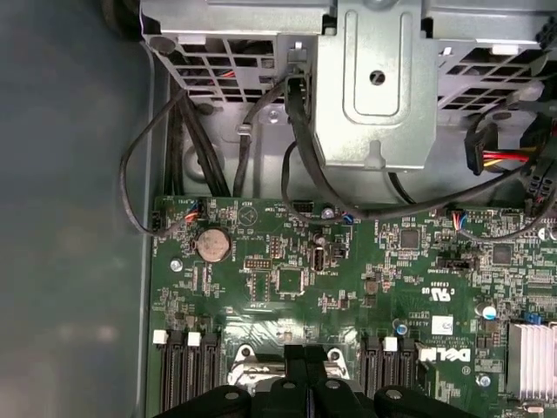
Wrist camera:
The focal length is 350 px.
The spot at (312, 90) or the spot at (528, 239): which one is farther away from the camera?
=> spot at (528, 239)
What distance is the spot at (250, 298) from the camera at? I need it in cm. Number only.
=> 21.6
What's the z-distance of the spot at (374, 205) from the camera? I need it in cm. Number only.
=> 21.6
